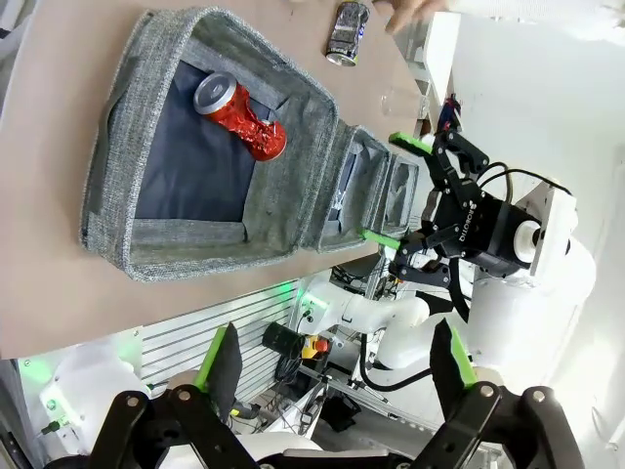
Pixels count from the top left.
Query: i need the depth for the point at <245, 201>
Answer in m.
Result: about 0.473 m
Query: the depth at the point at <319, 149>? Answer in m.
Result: about 0.463 m
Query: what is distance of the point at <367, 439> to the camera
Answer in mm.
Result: about 3700 mm
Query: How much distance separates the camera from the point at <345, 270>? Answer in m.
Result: about 1.736 m
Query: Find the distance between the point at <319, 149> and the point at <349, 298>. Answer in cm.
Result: about 72.4 cm
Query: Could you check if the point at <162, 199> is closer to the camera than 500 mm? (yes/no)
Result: yes
